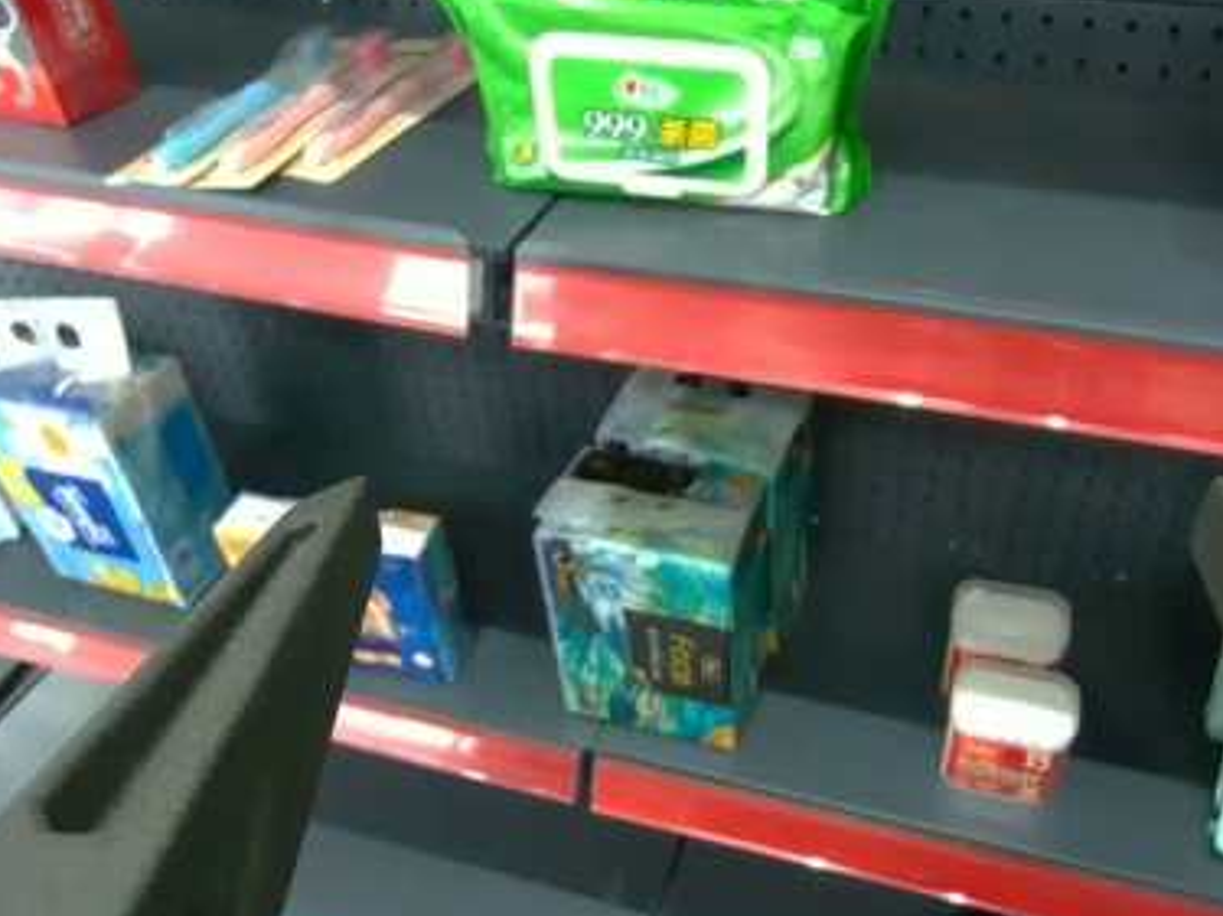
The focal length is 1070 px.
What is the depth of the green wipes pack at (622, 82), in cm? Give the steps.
True size ≈ 18.5 cm
Endpoints: (477, 77), (858, 92)
Size in pixels = sqrt((858 - 477)^2 + (92 - 77)^2) = 381 px
Distance = focal length * true size / size in pixels = 1070 * 18.5 / 381 = 52.0 cm
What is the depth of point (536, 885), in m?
1.06
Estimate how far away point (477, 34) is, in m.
0.51
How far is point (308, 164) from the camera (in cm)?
57.3
